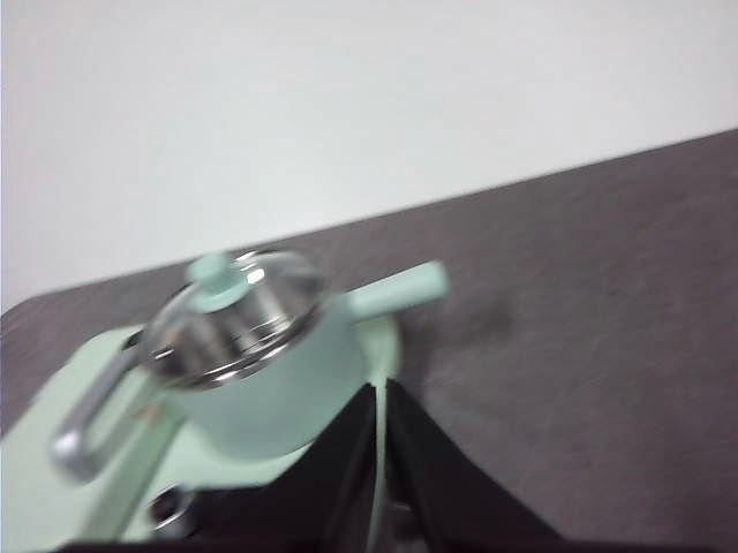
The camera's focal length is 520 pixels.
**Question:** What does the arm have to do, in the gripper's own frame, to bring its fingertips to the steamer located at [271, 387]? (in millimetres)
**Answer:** Left 72 mm, down 126 mm, forward 195 mm.

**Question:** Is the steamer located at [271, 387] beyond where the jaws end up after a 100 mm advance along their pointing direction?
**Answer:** Yes.

